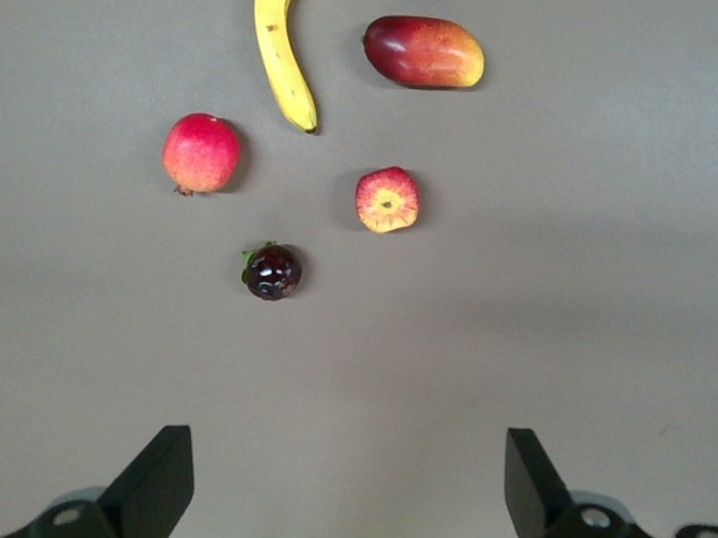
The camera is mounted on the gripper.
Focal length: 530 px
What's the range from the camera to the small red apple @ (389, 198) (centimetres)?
52.3
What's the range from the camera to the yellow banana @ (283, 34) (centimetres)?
52.6
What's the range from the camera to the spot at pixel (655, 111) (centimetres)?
54.9
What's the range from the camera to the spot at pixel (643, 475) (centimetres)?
64.4
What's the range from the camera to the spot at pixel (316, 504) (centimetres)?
68.2
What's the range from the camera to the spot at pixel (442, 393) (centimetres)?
63.7
